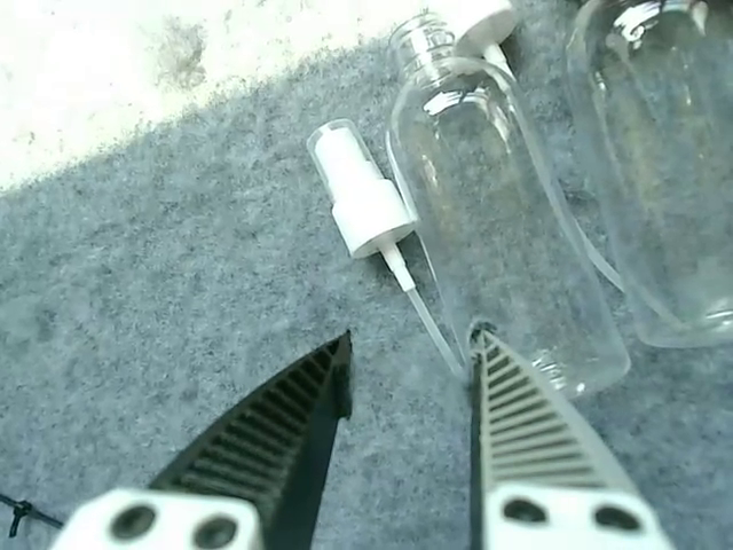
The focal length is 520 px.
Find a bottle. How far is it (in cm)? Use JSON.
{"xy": [512, 274], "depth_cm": 16.5}
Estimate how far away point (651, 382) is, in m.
0.16
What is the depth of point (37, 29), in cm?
20.7
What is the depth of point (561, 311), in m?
0.16
